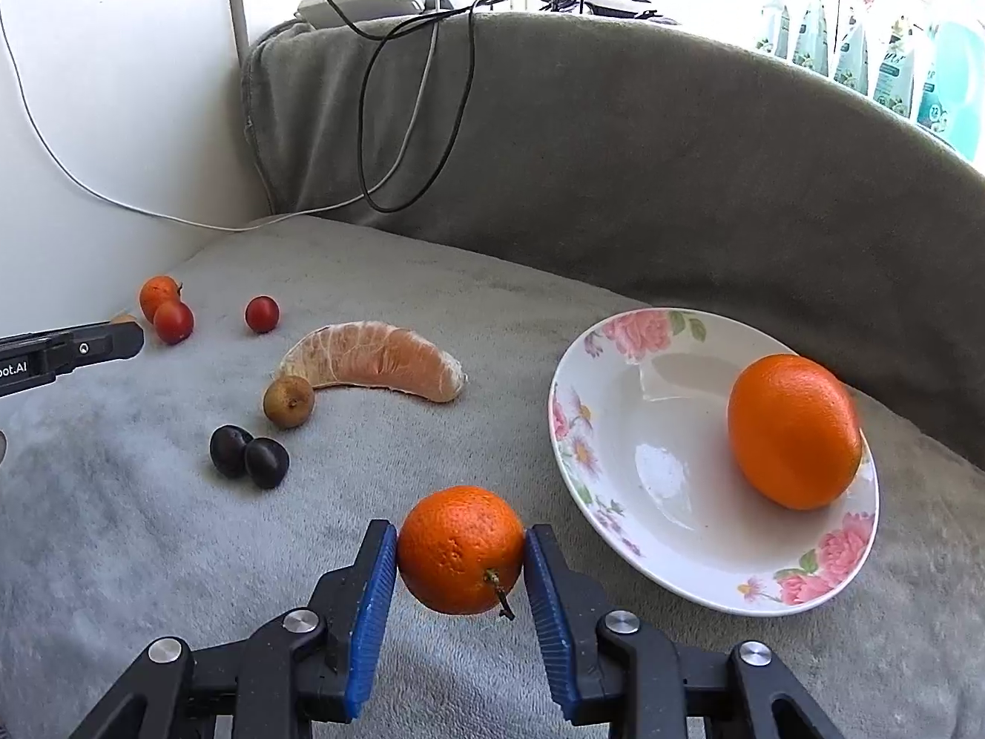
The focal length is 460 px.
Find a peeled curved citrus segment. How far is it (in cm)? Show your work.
Location: (378, 363)
Edge pixels: (369, 387), (376, 321)
Apparent size = √((376 − 369)² + (387 − 321)²) = 66 px
Physical size ≈ 3.8 cm
Distance from the camera = focal length × physical size ÷ apparent size = 460 × 3.8 ÷ 66 = 26.5 cm
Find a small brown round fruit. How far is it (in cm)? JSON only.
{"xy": [289, 401], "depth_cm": 22.4}
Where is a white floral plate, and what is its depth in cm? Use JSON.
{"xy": [638, 464], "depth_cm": 20.1}
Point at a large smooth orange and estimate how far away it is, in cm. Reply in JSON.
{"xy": [794, 430], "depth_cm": 15.3}
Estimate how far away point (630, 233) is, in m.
0.29
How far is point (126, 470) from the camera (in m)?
0.21
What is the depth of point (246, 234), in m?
0.40
